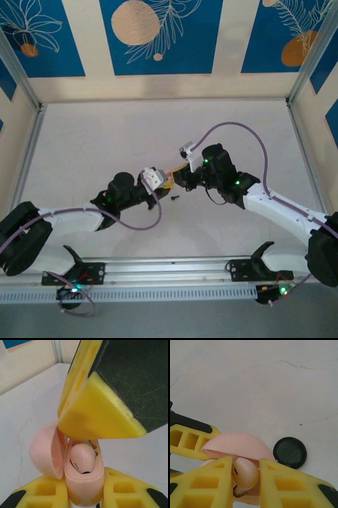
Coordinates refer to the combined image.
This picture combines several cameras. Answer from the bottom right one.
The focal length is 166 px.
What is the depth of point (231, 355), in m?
0.419
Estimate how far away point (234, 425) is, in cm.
31.5
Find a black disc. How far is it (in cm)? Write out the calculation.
Location: (290, 451)
Edge pixels: (275, 445), (306, 457)
Span in pixels = √((306 - 275)² + (457 - 445)²) = 33 px
Real span ≈ 4.8 cm
Depth = focal length × real span / span in pixels = 166 × 4.8 / 33 = 24.1 cm
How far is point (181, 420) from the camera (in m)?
0.116
